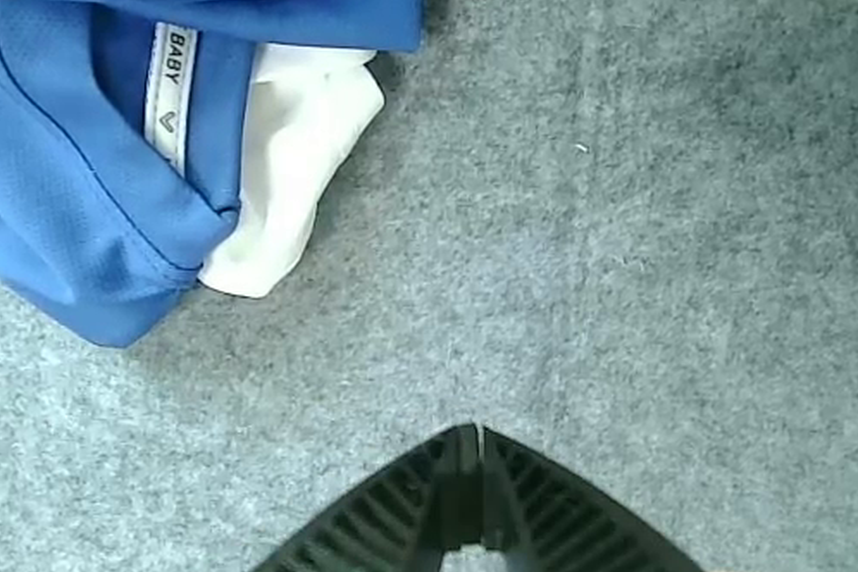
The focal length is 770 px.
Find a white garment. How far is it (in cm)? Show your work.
Location: (295, 157)
Edge pixels: (261, 298), (329, 50)
Size in pixels = √((329 - 261)² + (298 - 50)²) = 257 px
True size ≈ 7.6 cm
Distance from the camera = focal length · true size / size in pixels = 770 · 7.6 / 257 = 22.8 cm
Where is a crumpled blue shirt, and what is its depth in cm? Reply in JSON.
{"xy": [97, 157], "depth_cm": 20.5}
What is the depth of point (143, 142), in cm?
20.4
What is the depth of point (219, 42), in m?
0.208
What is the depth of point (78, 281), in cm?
21.4
